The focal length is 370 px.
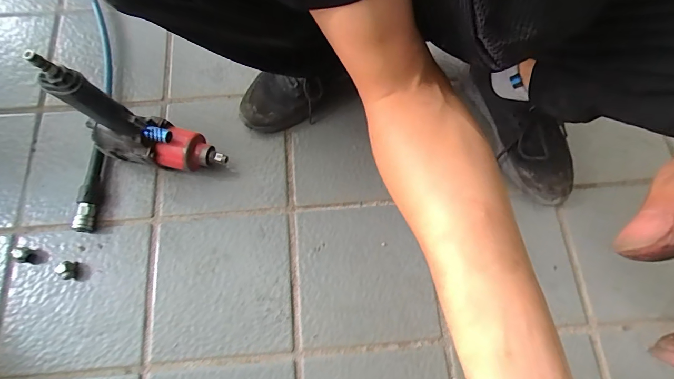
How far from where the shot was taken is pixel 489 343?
7.89 inches

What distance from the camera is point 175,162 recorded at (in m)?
0.553

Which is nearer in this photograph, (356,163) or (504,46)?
(504,46)

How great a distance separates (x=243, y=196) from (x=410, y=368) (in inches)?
13.73

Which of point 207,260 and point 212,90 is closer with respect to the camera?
point 207,260

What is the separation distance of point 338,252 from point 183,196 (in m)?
0.259

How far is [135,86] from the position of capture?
63.9 cm

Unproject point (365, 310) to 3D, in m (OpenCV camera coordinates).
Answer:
(0.040, 0.174, 0.528)

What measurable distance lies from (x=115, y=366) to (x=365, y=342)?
1.135 feet

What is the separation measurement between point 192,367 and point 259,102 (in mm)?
397

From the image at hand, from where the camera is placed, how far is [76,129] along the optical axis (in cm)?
62.6

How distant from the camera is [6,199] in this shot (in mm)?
586

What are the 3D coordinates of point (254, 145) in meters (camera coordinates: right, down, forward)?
(-0.135, -0.072, 0.603)

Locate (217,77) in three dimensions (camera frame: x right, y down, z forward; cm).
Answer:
(-21.0, -19.7, 64.6)

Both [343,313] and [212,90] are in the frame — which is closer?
[343,313]

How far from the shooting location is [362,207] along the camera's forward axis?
0.576 meters

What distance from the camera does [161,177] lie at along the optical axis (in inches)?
23.28

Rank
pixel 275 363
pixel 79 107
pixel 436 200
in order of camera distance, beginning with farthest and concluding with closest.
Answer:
pixel 275 363
pixel 79 107
pixel 436 200

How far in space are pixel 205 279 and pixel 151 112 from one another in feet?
0.980

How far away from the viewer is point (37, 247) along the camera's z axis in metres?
0.569

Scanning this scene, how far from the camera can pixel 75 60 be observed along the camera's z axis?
644 mm

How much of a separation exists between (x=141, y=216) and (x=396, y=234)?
0.392 m

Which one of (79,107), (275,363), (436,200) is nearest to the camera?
(436,200)
